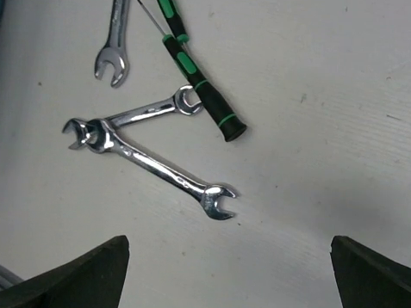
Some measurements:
The left-right offset of the black-green screwdriver at (193, 77) with respect to the end effector is 3 cm left.
Measured along the approach axis, the fingertips are short of the black-green screwdriver at (193, 77) by 16 cm.
